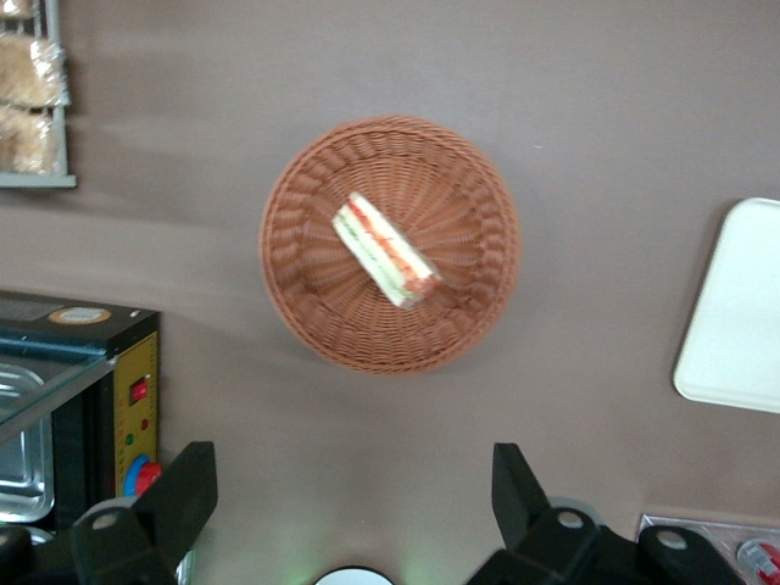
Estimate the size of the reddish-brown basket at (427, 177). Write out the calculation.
Physical size ~ 29.1 cm
Edges: (299, 336), (481, 154)
Size in pixels = sqrt((481 - 299)**2 + (336 - 154)**2) = 257 px
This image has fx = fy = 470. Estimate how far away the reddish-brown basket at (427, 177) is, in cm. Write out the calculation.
Distance from the camera = focal length * physical size / size in pixels = 470 * 29.1 / 257 = 53.2 cm
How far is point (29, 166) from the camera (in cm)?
51.5
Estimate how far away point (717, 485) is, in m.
0.664
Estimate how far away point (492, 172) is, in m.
0.507
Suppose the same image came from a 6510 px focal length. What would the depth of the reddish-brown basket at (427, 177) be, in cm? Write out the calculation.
Distance from the camera = focal length * physical size / size in pixels = 6510 * 29.1 / 257 = 737.1 cm
